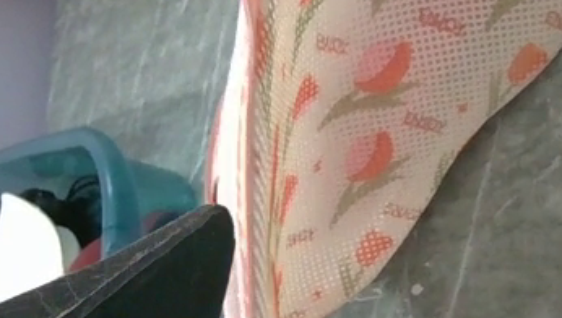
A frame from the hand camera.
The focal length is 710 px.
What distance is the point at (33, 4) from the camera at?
0.90 m
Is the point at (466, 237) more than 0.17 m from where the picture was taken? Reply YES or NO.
YES
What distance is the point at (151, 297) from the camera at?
0.11 m
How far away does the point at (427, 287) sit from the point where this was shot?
0.36 m
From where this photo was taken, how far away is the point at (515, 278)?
0.32 m
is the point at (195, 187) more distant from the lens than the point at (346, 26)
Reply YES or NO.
YES
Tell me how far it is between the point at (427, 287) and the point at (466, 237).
0.04 m
